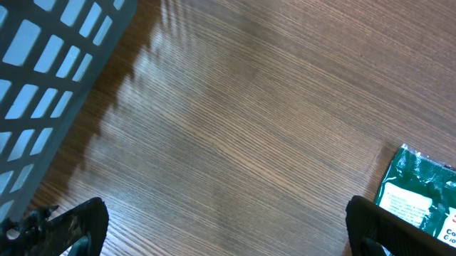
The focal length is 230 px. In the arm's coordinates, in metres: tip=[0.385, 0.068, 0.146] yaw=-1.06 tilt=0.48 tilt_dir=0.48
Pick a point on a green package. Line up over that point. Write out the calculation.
Green package: pixel (417, 189)
Where the gripper would land: (225, 162)
Error right in the picture ≈ 0.212 m
Error up in the picture ≈ -0.028 m
Picture right, in the arm's axes = (cos(yaw), sin(yaw)) = (cos(-1.06), sin(-1.06)) = (0.489, -0.872)
Picture up, in the arm's axes = (-sin(yaw), cos(yaw)) = (0.872, 0.489)
Move = error right × picture right + error up × picture up = 0.212 × (0.489, -0.872) + (-0.028) × (0.872, 0.489) = (0.079, -0.199) m
Target = tip + move = (0.385, 0.068) + (0.079, -0.199) = (0.464, -0.131) m
Length of the move = √(0.079² + (-0.199)²) = 0.214 m
Lined up before the move (within 0.02 m)? 0.214 ≥ 0.02, so no
